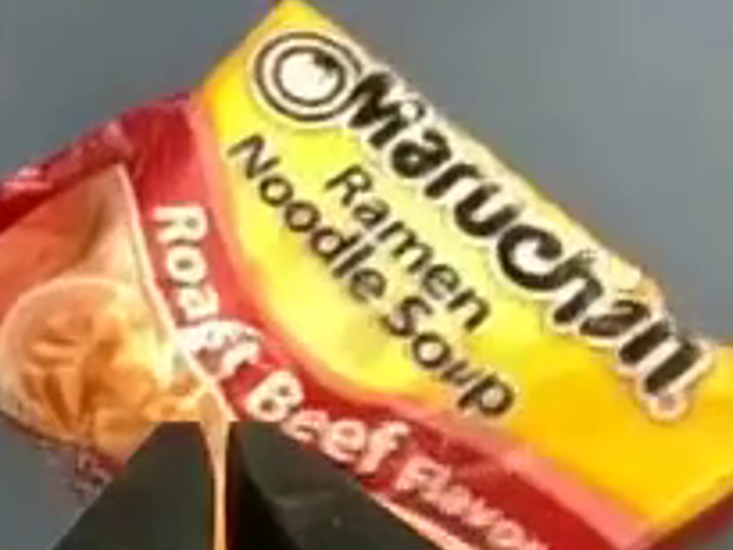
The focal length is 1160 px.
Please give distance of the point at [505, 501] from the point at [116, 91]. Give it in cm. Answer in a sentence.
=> The real-world distance between the point at [505, 501] and the point at [116, 91] is approximately 13.7 centimetres.
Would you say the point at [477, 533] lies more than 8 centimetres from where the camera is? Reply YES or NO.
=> YES
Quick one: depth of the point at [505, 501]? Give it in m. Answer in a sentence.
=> The camera is separated from the point at [505, 501] by 0.185 metres.
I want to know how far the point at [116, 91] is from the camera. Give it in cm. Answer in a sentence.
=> The point at [116, 91] is at a depth of 26.6 centimetres.
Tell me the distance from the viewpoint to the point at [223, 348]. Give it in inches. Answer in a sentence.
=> The depth of the point at [223, 348] is 7.5 inches.
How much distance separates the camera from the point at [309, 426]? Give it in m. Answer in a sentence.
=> The distance from the camera to the point at [309, 426] is 0.188 metres.
